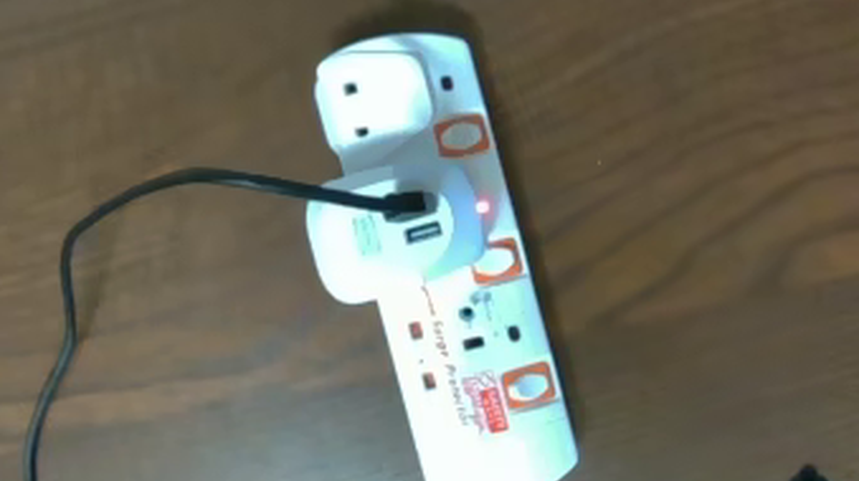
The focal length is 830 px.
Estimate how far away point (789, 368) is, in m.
0.348
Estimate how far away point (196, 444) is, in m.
0.402
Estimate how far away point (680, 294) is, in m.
0.356
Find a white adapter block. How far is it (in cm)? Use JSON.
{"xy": [396, 87], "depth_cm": 34.5}
